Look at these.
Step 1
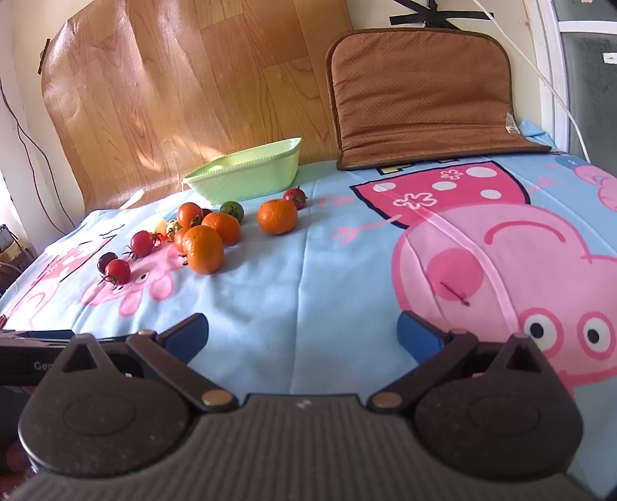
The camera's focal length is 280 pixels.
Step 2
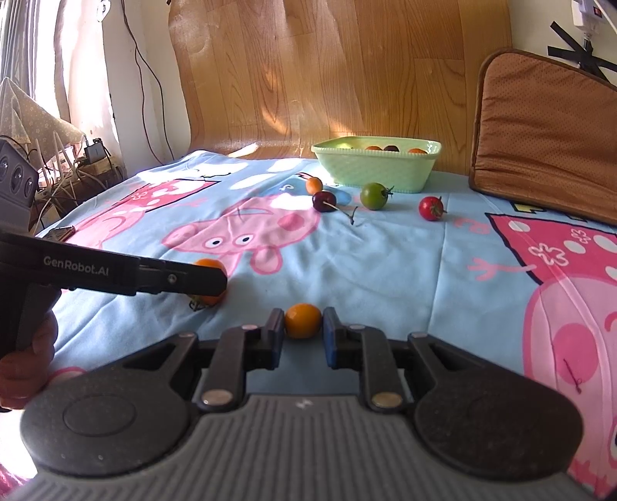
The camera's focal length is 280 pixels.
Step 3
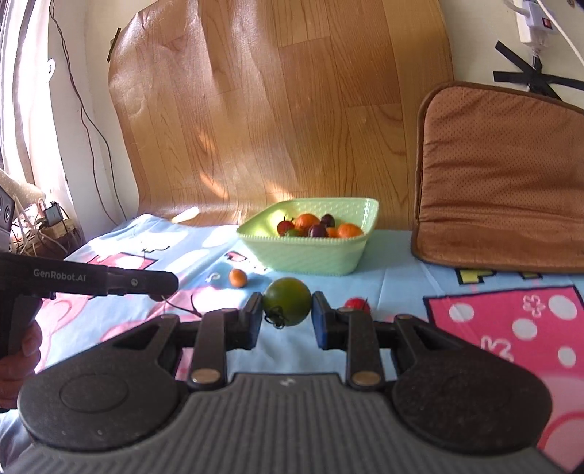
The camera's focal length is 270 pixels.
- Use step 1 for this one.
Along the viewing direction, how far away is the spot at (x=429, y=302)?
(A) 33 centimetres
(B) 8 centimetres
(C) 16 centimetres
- C
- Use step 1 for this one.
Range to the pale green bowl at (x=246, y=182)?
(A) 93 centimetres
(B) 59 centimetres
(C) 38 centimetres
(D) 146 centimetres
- C
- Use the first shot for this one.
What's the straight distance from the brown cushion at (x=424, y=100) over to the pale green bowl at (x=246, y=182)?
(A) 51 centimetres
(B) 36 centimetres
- B
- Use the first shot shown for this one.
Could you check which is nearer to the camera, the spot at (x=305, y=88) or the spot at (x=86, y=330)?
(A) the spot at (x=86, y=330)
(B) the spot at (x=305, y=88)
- A
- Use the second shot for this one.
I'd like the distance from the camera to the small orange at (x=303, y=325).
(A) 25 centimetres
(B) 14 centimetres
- B
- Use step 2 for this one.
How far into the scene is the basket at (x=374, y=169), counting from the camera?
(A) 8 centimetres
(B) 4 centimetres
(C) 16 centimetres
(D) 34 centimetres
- D
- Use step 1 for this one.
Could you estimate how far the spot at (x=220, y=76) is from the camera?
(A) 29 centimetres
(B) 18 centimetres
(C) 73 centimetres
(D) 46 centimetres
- D
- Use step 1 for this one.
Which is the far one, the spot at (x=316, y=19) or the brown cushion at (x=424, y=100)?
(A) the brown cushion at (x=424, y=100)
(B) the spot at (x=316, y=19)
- A
